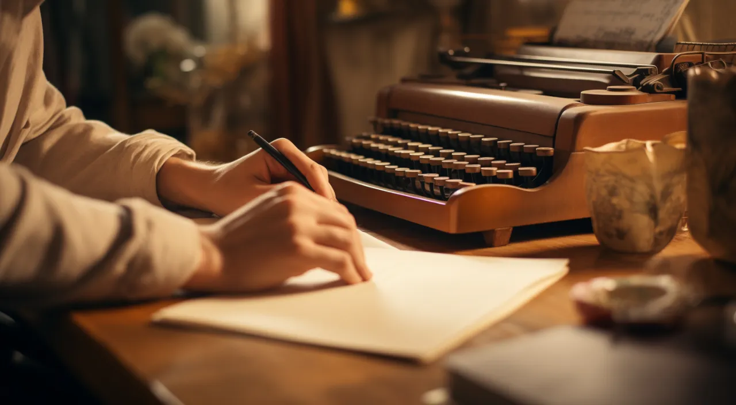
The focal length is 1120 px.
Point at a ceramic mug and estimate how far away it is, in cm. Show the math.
Position in the image: (636, 193)
Endpoints: (623, 252), (647, 141)
Size in the image = √((647 - 623)² + (252 - 141)²) = 114 px
Real size ≈ 9.1 cm
Depth = focal length · real size / size in the image = 1120 · 9.1 / 114 = 89.4 cm
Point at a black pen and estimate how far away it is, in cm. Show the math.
Position in the image: (280, 158)
Endpoints: (248, 131), (313, 189)
Size in the image = √((313 - 248)² + (189 - 131)²) = 87 px
Real size ≈ 7.6 cm
Depth = focal length · real size / size in the image = 1120 · 7.6 / 87 = 97.8 cm
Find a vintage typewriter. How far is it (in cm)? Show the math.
Position in the image: (505, 136)
Endpoints: (334, 186), (731, 54)
Size in the image = √((731 - 334)² + (186 - 54)²) = 418 px
Real size ≈ 39.3 cm
Depth = focal length · real size / size in the image = 1120 · 39.3 / 418 = 105.3 cm
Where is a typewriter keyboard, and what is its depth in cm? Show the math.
Position in the image: (439, 160)
Endpoints: (324, 151), (551, 164)
Size in the image = √((551 - 324)² + (164 - 151)²) = 227 px
Real size ≈ 21.8 cm
Depth = focal length · real size / size in the image = 1120 · 21.8 / 227 = 107.6 cm
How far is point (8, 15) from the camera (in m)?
0.99
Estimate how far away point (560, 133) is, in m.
1.00
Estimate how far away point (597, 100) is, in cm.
101.7
